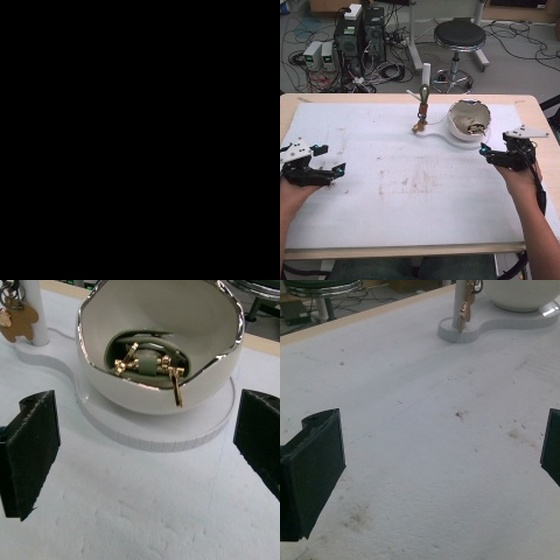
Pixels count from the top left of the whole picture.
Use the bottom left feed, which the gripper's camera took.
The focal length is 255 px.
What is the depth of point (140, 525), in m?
0.182
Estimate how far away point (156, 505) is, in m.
0.192
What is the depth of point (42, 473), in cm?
9.3
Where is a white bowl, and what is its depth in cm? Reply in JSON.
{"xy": [154, 390], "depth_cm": 17.5}
